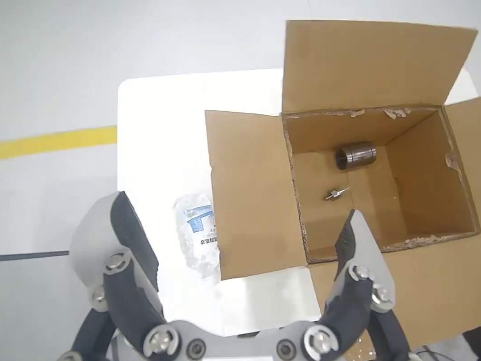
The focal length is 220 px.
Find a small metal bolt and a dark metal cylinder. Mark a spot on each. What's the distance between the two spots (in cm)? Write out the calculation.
Small metal bolt: at (336, 193), depth ≈ 46.2 cm
Dark metal cylinder: at (356, 157), depth ≈ 45.1 cm
Difference across the image ≈ 8.6 cm
Depth difference = 46.2 − 45.1 = 1.1 cm
Straight-line distance = √(difference across the image² + depth difference²) = √(8.6² + 1.1²) = 8.7 cm
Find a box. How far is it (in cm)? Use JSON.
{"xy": [379, 190], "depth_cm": 49.3}
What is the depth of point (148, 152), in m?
0.477
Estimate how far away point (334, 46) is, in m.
0.279
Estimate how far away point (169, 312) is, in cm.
41.9
